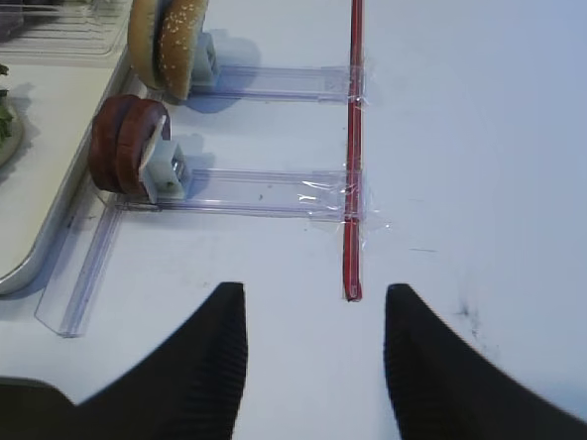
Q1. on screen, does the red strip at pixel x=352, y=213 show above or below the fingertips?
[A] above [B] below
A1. [A] above

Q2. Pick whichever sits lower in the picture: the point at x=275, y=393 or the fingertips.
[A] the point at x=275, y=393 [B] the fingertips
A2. [A] the point at x=275, y=393

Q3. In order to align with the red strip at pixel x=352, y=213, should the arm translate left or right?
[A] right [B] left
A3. [A] right

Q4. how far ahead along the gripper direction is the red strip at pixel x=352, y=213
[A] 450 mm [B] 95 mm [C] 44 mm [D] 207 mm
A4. [D] 207 mm

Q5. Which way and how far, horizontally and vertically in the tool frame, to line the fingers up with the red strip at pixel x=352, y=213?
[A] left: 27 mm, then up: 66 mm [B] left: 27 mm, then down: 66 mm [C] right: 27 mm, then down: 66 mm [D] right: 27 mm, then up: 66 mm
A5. [C] right: 27 mm, then down: 66 mm

